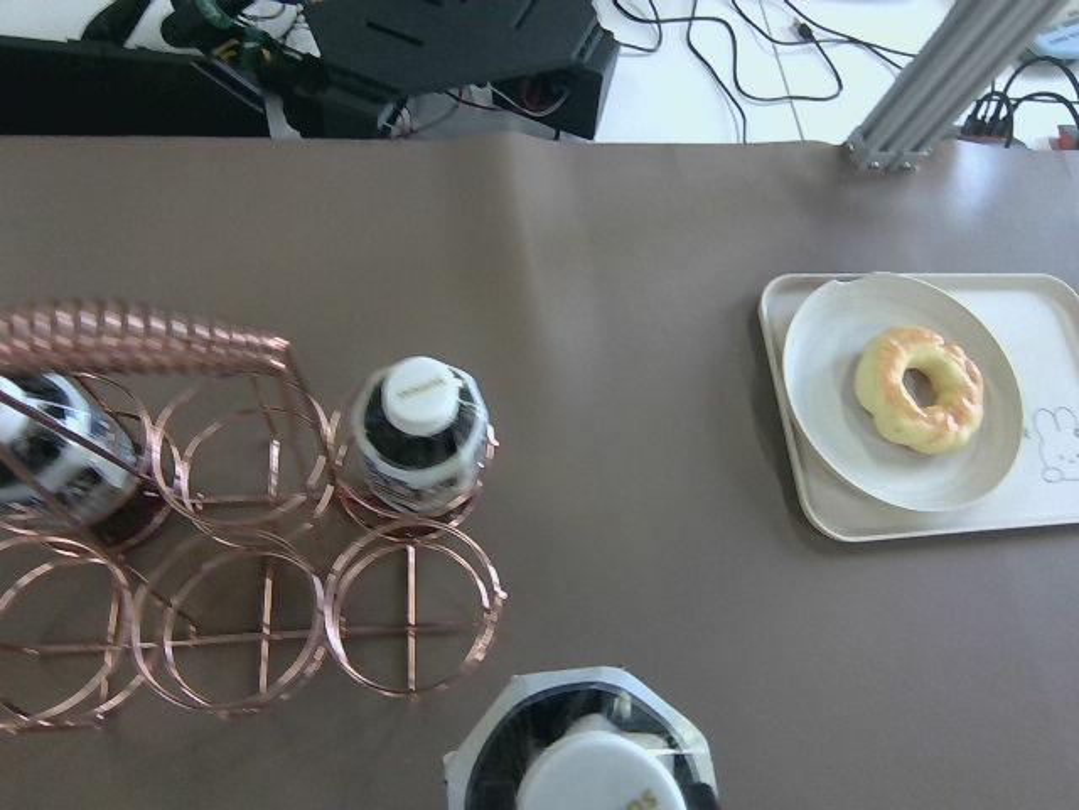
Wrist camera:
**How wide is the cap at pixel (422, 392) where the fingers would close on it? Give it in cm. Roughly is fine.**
4 centimetres.

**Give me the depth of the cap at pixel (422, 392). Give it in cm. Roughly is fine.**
39 centimetres.

